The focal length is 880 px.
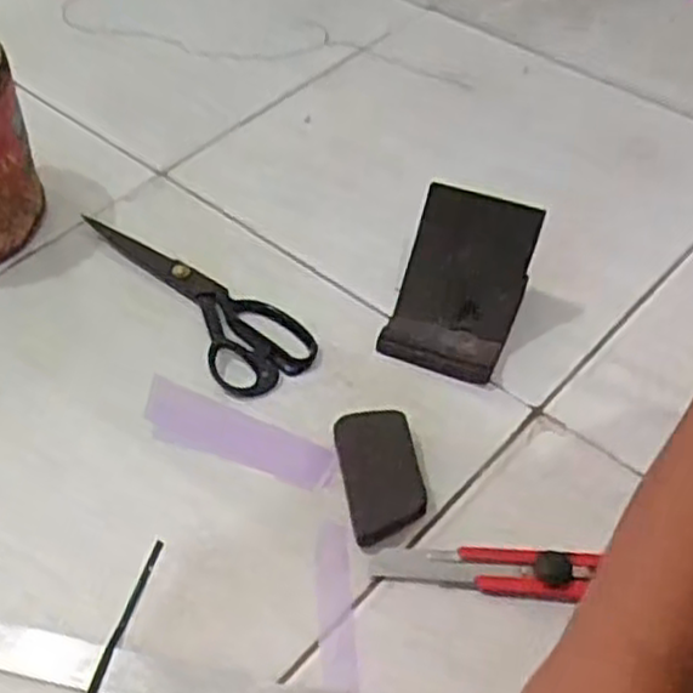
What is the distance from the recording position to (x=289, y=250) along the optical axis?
2.394ft

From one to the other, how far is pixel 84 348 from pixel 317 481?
0.681ft

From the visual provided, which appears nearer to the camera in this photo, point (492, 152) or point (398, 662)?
point (398, 662)

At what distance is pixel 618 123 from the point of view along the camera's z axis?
85.4 cm

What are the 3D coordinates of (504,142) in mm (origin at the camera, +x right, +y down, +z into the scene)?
(146, -189, 831)

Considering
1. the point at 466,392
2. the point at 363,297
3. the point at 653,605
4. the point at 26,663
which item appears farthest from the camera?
the point at 363,297

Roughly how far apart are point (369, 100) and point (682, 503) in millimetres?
583

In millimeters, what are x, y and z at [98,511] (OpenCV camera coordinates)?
(-160, 107, 557)

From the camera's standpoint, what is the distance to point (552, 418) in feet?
2.043

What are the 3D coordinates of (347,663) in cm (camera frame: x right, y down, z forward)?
(0.1, 17.9, 49.5)

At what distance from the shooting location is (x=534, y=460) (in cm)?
58.8

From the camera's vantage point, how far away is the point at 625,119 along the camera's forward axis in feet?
2.794

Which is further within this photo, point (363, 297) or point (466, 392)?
point (363, 297)

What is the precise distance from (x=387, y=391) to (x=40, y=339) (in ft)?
0.852

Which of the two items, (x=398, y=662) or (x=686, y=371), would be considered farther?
(x=686, y=371)

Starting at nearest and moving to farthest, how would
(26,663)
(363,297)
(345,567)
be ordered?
(26,663)
(345,567)
(363,297)

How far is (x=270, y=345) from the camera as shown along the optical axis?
643 millimetres

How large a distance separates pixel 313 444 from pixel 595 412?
0.670ft

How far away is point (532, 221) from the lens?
62.9cm

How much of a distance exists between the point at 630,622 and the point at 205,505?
31.6 cm

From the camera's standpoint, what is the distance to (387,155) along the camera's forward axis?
0.794m

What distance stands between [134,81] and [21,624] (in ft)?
1.900

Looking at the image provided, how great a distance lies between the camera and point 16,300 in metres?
0.662
